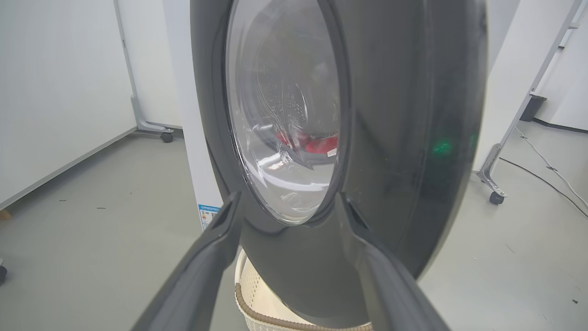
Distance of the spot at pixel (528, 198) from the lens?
Approximately 42.2 inches.
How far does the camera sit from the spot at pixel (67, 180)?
Looks like 34.0 inches.
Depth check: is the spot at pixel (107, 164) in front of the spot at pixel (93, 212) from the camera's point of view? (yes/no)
no
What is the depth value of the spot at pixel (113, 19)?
The spot at pixel (113, 19) sits about 35.8 inches away.
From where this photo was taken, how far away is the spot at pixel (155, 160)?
The depth is 41.6 inches.
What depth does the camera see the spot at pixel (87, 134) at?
It's about 36.4 inches away.
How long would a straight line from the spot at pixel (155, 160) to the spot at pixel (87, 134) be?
approx 10.9 inches
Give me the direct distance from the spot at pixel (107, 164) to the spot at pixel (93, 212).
Roughly 13.4 inches in a straight line.
